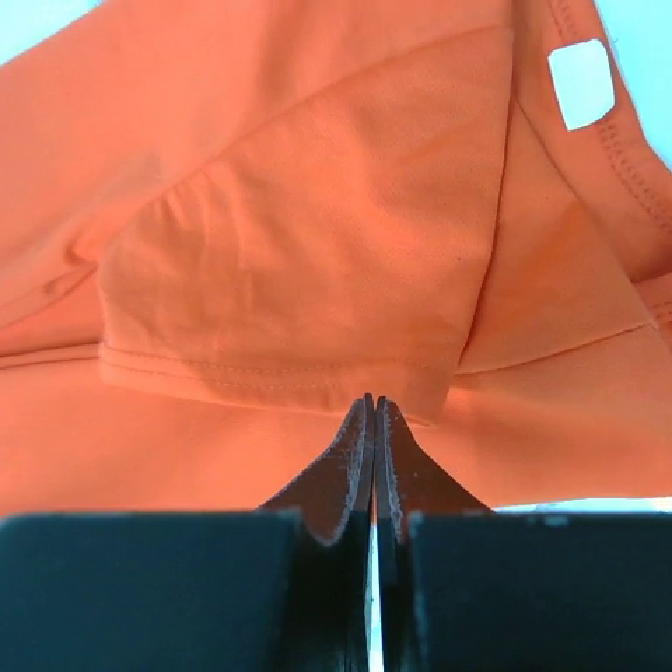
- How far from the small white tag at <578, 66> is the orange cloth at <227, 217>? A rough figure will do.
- 13 cm.
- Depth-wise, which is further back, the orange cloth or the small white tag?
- The orange cloth.
